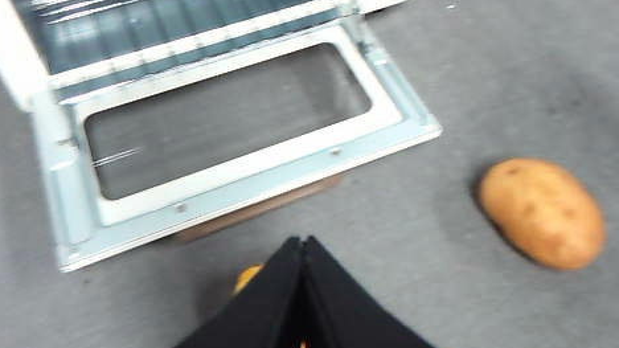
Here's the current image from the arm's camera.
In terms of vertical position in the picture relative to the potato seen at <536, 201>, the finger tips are further down.
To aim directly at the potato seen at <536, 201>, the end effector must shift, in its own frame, down.
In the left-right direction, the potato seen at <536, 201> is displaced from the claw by 6 inches to the right.
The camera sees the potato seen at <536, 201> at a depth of 17 inches.
